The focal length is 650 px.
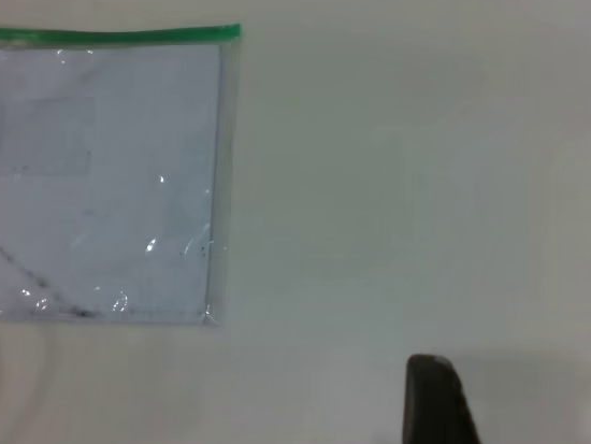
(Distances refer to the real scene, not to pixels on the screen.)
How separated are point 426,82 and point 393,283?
6.18 inches

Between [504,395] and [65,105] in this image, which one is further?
[65,105]

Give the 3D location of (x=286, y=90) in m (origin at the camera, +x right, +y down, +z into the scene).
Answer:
(-0.007, -0.103, 0.513)

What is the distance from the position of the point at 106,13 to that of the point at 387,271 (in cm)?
31.6

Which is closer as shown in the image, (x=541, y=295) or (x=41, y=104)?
(x=541, y=295)

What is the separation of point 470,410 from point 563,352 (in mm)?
74

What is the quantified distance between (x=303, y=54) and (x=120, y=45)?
0.496 feet

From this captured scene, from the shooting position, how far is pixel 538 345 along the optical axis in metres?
0.444

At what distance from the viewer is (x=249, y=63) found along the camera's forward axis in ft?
1.712

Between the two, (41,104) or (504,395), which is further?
(41,104)

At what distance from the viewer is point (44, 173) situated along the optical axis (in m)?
0.519

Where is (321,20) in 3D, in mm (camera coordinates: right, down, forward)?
(21, -160, 524)

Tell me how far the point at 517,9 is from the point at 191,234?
0.993ft

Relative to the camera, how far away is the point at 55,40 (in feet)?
1.792

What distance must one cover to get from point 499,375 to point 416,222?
11.9 cm

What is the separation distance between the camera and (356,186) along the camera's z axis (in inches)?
19.19

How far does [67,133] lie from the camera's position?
20.68 inches

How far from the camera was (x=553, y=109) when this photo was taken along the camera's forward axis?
0.483 meters

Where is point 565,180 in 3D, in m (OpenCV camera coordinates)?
(0.192, -0.030, 0.469)

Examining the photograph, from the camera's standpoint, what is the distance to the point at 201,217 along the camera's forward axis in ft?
1.626

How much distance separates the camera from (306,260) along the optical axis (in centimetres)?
47.8
